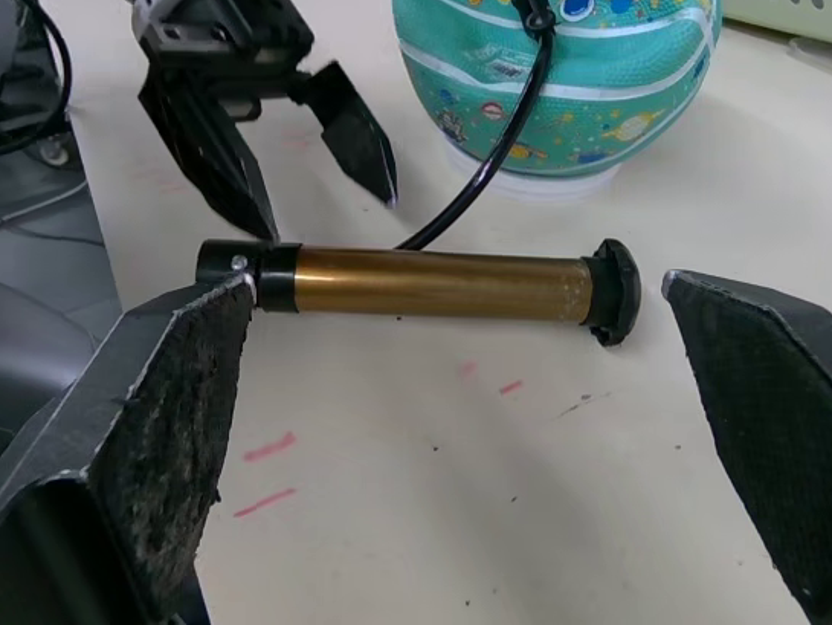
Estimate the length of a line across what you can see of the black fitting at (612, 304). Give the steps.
True size ≈ 4.5 cm
Edges: (612, 240), (612, 346)
Size in the image = 346 - 240 = 106 px
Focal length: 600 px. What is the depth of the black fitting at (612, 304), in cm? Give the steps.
Distance = focal length · true size / size in the image = 600 · 4.5 / 106 = 25.5 cm
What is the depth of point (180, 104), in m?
0.22
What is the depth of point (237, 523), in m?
0.20
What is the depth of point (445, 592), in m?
0.18
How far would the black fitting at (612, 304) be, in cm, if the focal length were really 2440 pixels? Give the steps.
Distance = focal length · true size / size in the image = 2440 · 4.5 / 106 = 103.6 cm
